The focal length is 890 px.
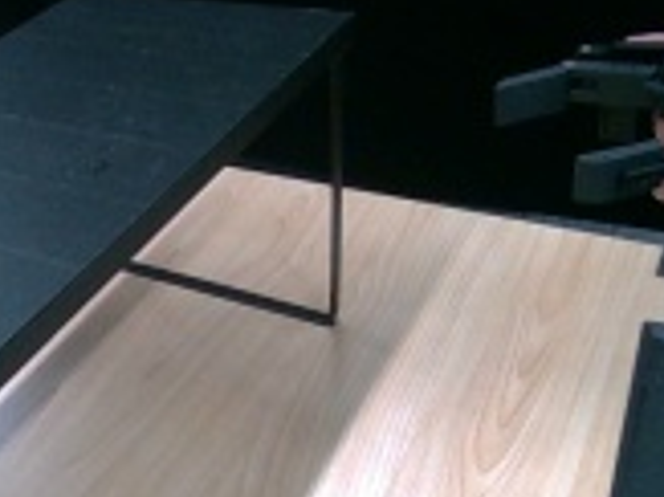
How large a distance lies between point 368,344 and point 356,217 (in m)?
0.179

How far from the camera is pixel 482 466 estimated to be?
620 millimetres

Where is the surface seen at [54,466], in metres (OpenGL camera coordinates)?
(-0.199, -0.158, -0.609)

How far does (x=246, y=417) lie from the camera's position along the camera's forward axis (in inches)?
25.73

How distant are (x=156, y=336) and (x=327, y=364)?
144 mm

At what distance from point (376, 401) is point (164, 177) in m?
0.265

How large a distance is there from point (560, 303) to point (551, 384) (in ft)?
0.326

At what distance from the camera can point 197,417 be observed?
0.653 metres

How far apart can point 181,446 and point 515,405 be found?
24.0 cm

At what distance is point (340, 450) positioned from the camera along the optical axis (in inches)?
24.74

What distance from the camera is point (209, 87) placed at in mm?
584

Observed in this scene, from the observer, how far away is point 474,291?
30.64 inches

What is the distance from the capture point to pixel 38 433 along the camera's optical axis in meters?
0.636

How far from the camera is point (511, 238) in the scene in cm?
84.0

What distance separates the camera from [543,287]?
78.2 cm

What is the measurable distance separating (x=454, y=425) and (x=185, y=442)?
19.0cm

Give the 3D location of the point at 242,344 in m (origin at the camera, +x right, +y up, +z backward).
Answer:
(-0.074, -0.078, -0.722)

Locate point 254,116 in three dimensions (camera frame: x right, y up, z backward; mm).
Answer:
(-50, 82, -560)
